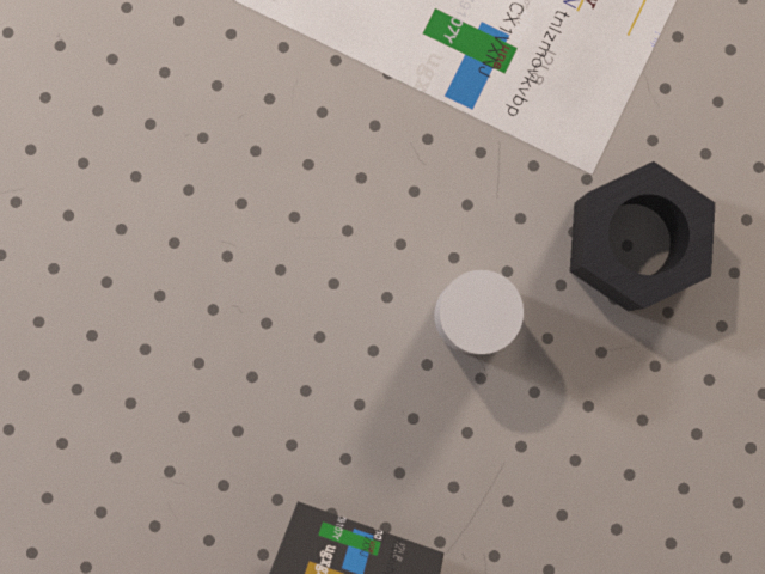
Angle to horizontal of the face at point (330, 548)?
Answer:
57 degrees
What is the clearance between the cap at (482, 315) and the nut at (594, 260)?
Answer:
0.9 inches
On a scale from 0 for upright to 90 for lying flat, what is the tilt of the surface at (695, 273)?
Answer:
90 degrees
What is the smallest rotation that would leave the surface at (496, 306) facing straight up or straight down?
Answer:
0 degrees
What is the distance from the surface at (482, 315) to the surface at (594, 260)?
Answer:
1.5 inches
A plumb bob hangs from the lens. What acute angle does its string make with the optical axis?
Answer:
4 degrees
